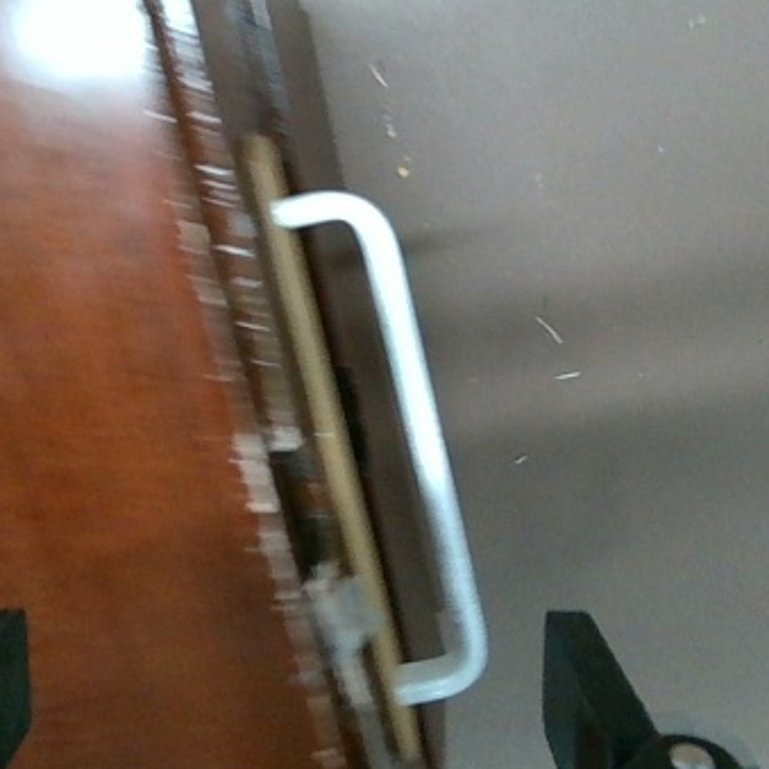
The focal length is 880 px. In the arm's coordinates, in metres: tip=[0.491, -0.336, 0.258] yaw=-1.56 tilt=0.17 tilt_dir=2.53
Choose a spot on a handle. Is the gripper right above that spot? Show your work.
Handle: at (423, 681)
Where the gripper would land: (337, 451)
Offset right in the picture ≈ 0.025 m
Offset up in the picture ≈ -0.080 m
Picture right, in the arm's axes = (cos(yaw), sin(yaw)) = (cos(-1.56), sin(-1.56)) = (0.011, -1.000)
Picture up, in the arm's axes = (-sin(yaw), cos(yaw)) = (1.000, 0.011)
Move = offset right · picture right + offset up · picture up = 0.025 · (0.011, -1.000) + (-0.080) · (1.000, 0.011) = (-0.080, -0.026) m
Target = tip + move = (0.491, -0.336) + (-0.080, -0.026) = (0.411, -0.362) m
Distance to move = √((-0.080)² + (-0.026)²) = 0.084 m
Lined up (within 0.02 m)? 0.084 ≥ 0.02, so no
